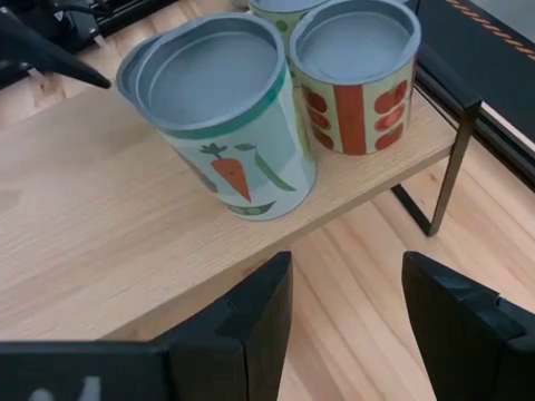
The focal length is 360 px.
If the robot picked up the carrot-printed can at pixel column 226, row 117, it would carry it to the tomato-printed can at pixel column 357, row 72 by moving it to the right in the frame.
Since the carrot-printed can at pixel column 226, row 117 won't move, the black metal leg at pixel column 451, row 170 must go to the left in the image to meet it.
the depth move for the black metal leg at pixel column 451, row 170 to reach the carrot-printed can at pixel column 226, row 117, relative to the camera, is closer
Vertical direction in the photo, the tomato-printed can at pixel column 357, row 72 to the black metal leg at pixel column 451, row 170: down.
